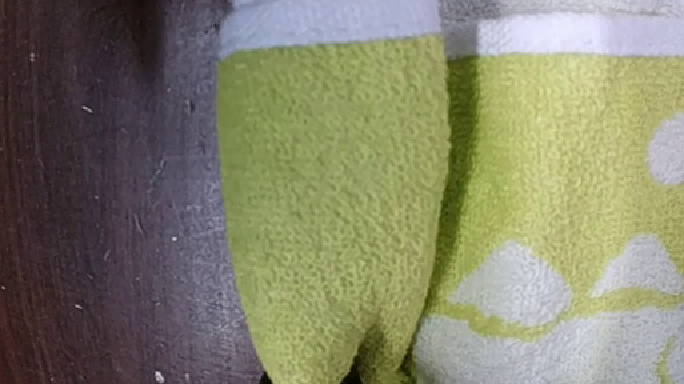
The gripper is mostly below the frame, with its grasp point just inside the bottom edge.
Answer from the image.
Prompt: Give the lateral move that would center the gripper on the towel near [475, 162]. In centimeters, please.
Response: right: 2.8 cm

